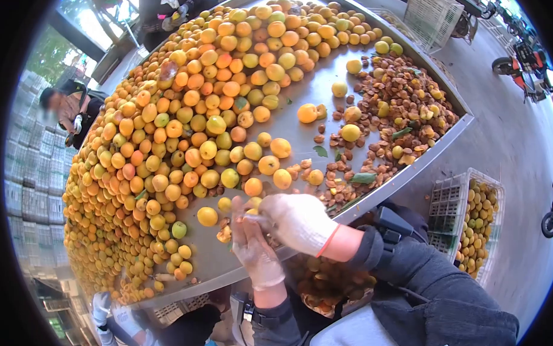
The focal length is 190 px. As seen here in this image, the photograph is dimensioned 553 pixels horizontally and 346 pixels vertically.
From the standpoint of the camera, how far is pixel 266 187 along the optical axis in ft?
1.42

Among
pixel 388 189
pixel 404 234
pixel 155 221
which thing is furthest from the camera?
pixel 155 221

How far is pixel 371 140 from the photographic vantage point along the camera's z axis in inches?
16.12

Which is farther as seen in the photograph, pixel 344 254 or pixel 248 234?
pixel 248 234

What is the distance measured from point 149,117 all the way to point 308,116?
407mm

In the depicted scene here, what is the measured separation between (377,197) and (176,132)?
487 mm

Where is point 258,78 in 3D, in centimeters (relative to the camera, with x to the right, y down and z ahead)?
(-4.8, -23.9, 42.9)

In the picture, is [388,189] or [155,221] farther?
[155,221]

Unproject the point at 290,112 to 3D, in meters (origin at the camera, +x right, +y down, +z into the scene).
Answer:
(0.035, -0.157, 0.464)

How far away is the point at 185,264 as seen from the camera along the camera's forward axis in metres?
0.42

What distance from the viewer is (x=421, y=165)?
1.051 ft

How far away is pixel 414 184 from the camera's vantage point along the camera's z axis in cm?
74.0

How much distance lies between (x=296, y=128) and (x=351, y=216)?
9.73 inches

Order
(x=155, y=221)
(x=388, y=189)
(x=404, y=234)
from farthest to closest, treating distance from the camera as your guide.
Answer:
(x=155, y=221), (x=388, y=189), (x=404, y=234)

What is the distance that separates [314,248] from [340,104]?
35.8 cm

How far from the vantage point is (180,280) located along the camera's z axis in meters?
0.42

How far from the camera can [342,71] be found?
49.2cm

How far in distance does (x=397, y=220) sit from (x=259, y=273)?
0.23 meters

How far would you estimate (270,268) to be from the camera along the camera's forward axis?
0.831ft

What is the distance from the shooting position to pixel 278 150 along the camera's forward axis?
1.342 feet

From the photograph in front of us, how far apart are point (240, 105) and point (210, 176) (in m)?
0.20

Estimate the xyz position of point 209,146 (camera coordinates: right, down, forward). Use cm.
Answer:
(-15.7, -6.1, 41.5)

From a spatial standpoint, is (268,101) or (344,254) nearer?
(344,254)
